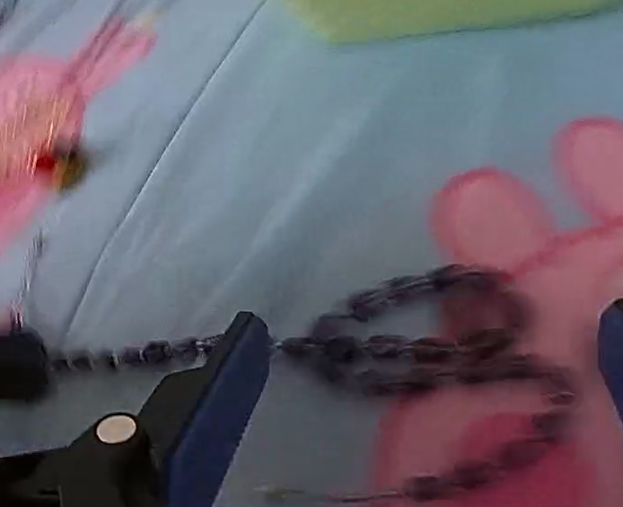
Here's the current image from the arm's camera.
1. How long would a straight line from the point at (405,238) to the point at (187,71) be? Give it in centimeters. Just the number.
16.2
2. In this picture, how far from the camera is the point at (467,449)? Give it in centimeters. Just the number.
11.5
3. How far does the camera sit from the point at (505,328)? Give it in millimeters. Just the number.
127
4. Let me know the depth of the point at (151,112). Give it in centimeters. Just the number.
24.6
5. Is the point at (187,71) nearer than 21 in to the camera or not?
Yes.
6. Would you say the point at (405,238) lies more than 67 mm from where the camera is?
Yes.
